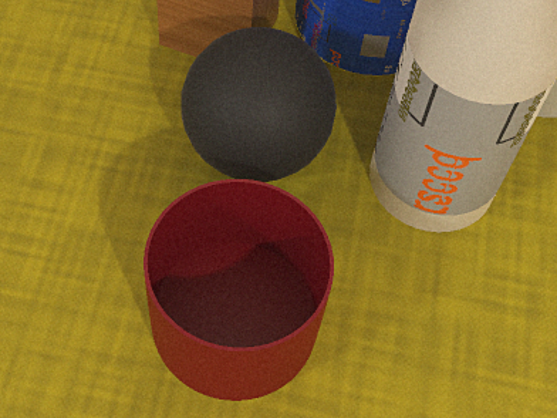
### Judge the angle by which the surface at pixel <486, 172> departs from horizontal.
Approximately 90 degrees.

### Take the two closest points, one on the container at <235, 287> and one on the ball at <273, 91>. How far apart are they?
Approximately 17 mm.

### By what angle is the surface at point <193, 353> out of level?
Approximately 90 degrees.

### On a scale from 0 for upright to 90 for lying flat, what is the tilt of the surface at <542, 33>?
Approximately 25 degrees.

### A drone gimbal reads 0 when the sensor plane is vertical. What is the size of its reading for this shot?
Approximately 60 degrees.

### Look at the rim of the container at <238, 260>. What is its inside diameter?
Approximately 66 mm.

